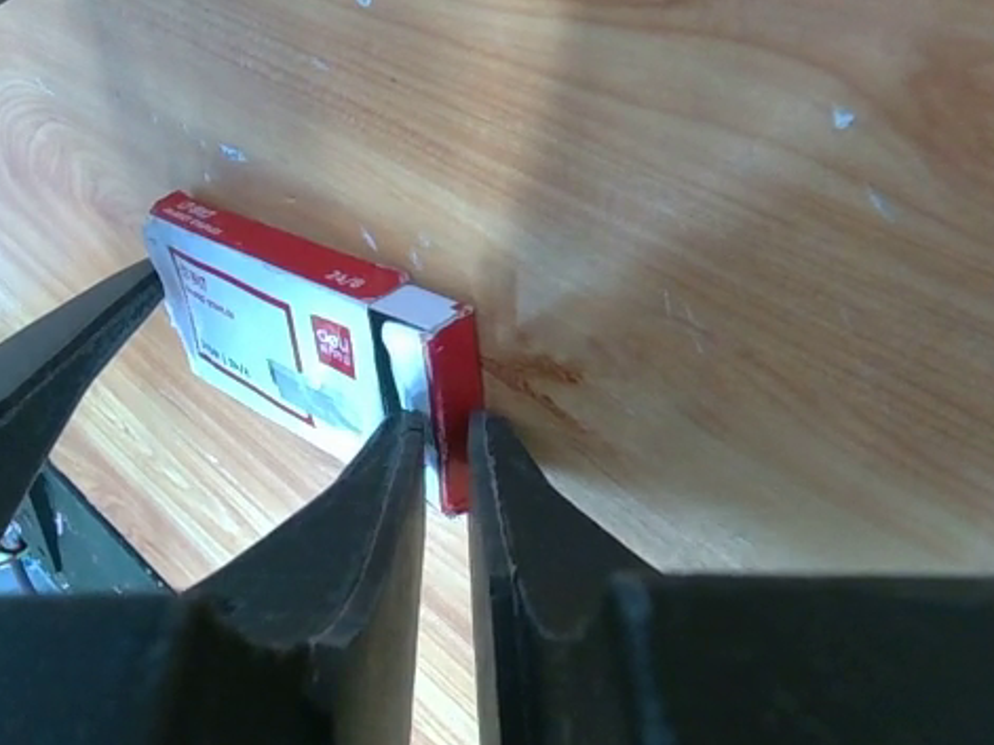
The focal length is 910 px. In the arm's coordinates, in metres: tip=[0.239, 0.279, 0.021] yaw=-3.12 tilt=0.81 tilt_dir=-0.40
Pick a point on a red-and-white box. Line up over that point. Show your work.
Red-and-white box: pixel (328, 340)
Where the gripper would land: (455, 405)
Offset right in the image ≈ -0.020 m
Offset up in the image ≈ 0.009 m
Image right, in the arm's axes = (cos(yaw), sin(yaw)) = (cos(-3.12), sin(-3.12)) = (-1.000, -0.022)
Image up, in the arm's axes = (-sin(yaw), cos(yaw)) = (0.022, -1.000)
Move = offset right × image right + offset up × image up = -0.020 × (-1.000, -0.022) + 0.009 × (0.022, -1.000) = (0.020, -0.009) m
Goal = tip + move = (0.239, 0.279) + (0.020, -0.009) = (0.259, 0.270) m
Length of the move = √(0.020² + (-0.009)²) = 0.022 m
Already lined up (within 0.02 m)? 0.022 ≥ 0.02, so no
